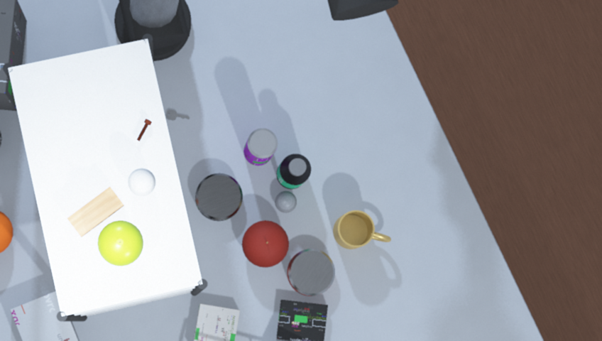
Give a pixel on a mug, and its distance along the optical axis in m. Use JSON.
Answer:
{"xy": [356, 230], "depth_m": 2.713}

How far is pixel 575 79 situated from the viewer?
3677mm

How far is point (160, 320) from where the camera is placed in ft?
8.76

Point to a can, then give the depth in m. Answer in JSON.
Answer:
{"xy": [311, 272], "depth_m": 2.667}

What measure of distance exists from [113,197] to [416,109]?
0.82 metres

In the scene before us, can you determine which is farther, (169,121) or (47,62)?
(169,121)

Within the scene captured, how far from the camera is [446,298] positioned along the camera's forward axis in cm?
272.0

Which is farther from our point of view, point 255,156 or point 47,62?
point 255,156

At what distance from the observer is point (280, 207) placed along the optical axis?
2675mm

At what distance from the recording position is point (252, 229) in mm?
2639

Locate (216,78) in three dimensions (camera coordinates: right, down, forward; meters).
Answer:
(-0.155, -0.168, 2.722)

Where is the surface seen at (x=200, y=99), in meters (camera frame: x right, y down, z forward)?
(-0.184, -0.129, 2.715)

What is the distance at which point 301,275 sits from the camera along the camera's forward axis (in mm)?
2665

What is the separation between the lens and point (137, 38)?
2566mm

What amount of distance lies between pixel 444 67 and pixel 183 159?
3.703 ft

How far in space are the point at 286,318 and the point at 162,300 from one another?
0.23 metres

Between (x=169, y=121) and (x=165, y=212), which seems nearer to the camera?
(x=165, y=212)

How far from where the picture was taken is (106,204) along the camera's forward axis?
210.2cm

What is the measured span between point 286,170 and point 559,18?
1326 mm
